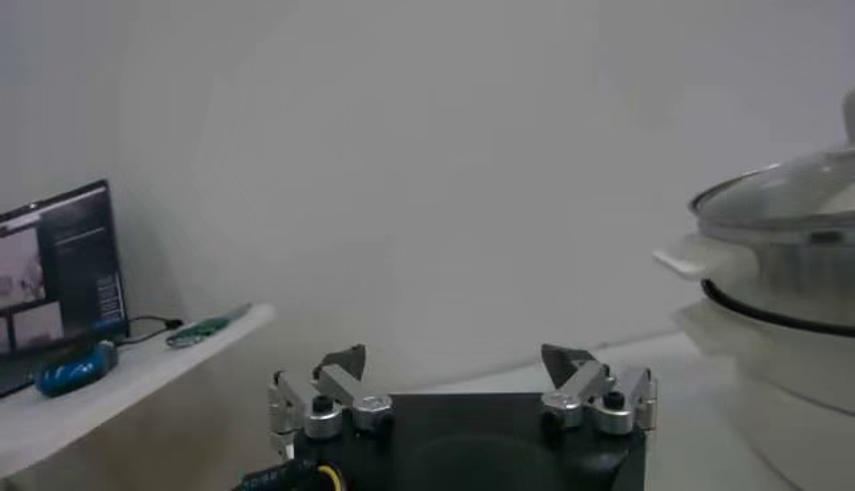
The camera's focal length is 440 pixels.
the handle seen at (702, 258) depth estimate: 31.3 centimeters.
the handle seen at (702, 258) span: 7.6 centimeters.
